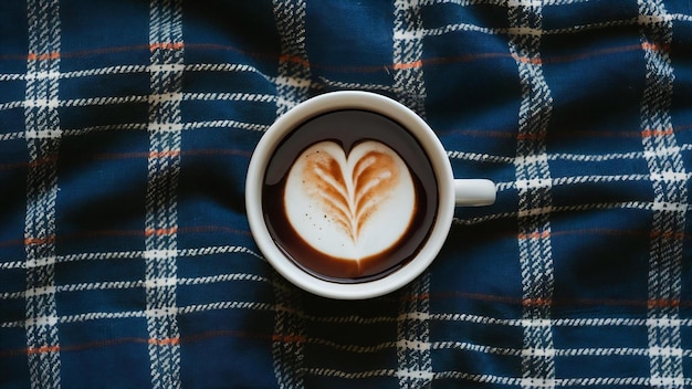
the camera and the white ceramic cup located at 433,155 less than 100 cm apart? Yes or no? yes
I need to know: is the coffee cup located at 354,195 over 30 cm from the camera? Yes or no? yes
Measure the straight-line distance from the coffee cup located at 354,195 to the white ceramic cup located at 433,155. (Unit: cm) 4.1 cm
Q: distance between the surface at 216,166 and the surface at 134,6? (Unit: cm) 8.7 cm
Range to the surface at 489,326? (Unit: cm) 66.5 cm
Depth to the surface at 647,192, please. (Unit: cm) 66.6 cm
